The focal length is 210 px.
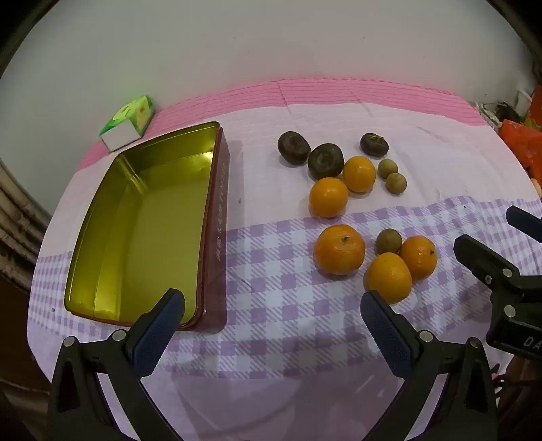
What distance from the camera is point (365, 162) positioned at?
0.190 meters

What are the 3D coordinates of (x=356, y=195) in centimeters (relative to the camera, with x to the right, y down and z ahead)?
(9.1, -3.6, 20.8)

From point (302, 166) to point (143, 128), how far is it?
0.372 m

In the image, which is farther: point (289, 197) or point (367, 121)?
point (367, 121)

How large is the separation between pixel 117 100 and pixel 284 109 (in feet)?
1.459

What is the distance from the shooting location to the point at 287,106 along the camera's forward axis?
0.324 meters

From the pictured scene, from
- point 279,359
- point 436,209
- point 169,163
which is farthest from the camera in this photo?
point 169,163

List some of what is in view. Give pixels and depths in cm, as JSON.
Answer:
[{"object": "empty maroon tin", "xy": [216, 217], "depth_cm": 17.5}]

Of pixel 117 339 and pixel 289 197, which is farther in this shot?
pixel 289 197

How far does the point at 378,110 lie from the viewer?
301 millimetres

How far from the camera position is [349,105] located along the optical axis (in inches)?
12.31

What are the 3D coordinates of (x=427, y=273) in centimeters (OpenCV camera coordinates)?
(12.9, 3.7, 13.5)

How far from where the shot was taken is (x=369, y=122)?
0.279 metres

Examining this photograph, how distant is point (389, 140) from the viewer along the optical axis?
25.2 cm

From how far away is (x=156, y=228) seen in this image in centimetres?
21.4

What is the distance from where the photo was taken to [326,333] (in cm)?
14.4

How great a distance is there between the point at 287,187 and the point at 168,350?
0.202 metres

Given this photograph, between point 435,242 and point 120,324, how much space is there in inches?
11.67
